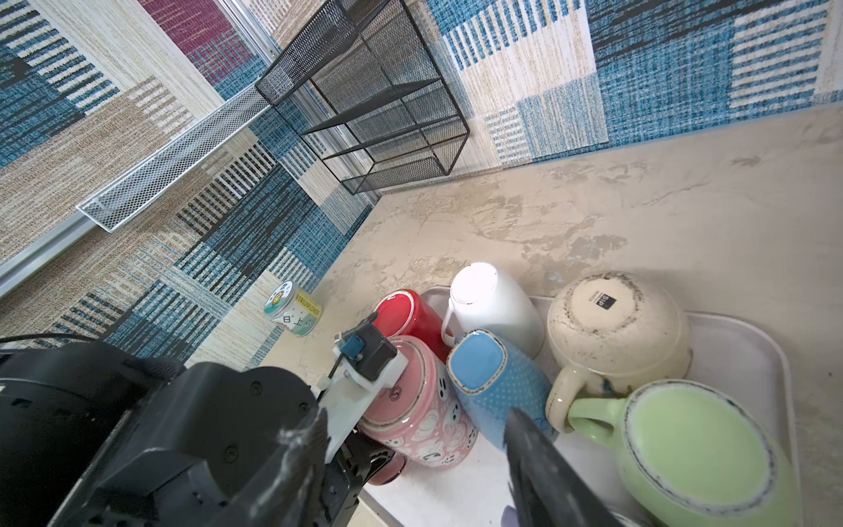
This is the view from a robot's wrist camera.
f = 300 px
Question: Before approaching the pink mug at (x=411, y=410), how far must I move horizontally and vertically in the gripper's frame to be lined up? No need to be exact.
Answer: left by 6 millimeters, down by 117 millimeters

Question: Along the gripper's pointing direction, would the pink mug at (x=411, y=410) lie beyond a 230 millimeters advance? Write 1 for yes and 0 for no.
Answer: 0

